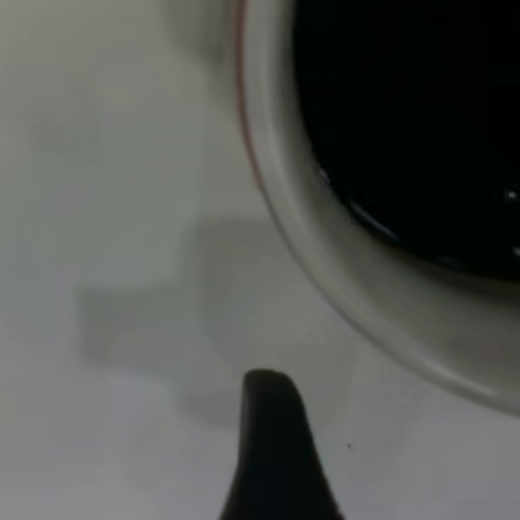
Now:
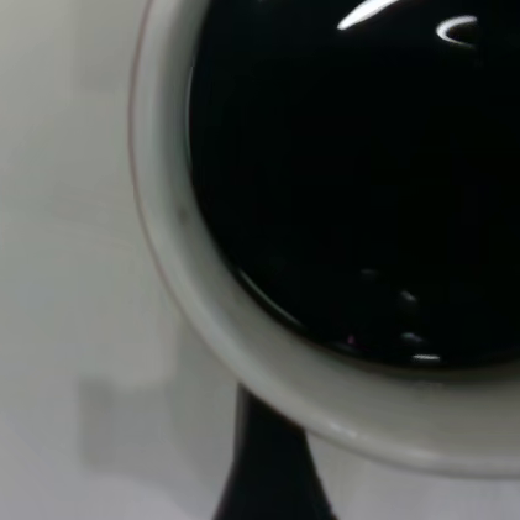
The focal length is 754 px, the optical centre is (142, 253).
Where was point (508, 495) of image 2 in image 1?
out of view
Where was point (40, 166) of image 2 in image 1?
out of view
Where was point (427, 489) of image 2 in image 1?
out of view
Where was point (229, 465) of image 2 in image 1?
on the gripper
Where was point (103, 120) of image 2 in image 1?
out of view
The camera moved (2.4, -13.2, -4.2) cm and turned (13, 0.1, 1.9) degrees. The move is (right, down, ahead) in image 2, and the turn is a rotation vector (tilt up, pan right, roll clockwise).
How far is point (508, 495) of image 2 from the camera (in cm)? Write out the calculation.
Match in image 1: out of view, so can't triangulate
Estimated depth ≈ 19.2 cm
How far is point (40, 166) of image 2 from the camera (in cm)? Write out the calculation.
Match in image 1: out of view, so can't triangulate
Estimated depth ≈ 20.3 cm
